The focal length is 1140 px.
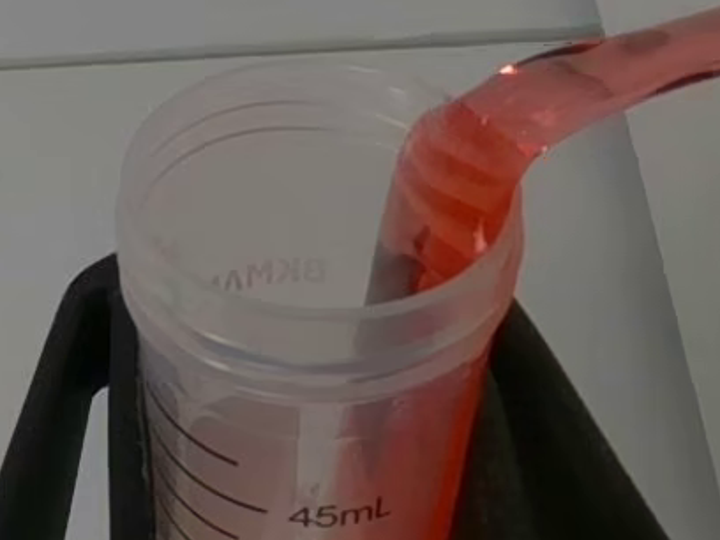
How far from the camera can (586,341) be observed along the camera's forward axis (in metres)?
0.40

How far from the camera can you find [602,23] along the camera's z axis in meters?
0.43

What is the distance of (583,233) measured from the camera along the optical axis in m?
0.42

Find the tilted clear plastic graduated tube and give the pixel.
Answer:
(313, 449)

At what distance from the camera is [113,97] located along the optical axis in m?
0.41

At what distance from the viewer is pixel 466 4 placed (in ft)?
1.46

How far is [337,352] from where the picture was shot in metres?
0.10
